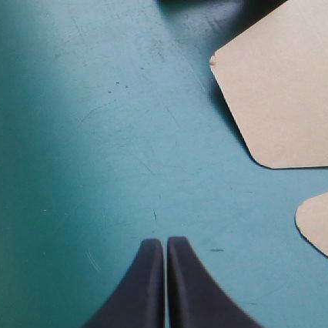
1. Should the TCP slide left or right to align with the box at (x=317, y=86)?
Right.
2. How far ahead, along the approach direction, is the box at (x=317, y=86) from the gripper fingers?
Around 19.8 cm.
